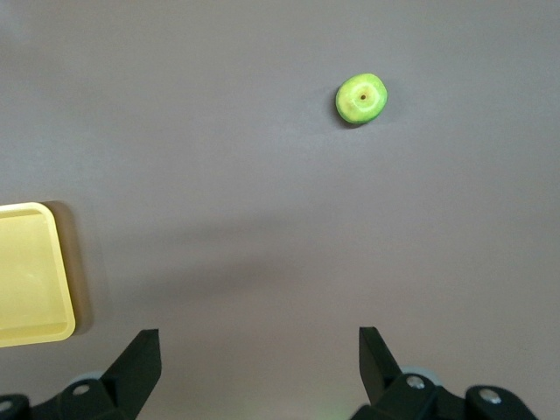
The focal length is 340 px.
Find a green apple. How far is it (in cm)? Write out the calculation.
Pixel: (362, 95)
Endpoints: (338, 112), (383, 85)
Size in the image = √((383 - 338)² + (112 - 85)²) = 52 px
Real size ≈ 8.1 cm
Depth = focal length · real size / size in the image = 340 · 8.1 / 52 = 53.0 cm
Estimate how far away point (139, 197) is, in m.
0.624
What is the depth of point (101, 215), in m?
0.629
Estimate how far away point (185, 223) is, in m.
0.629
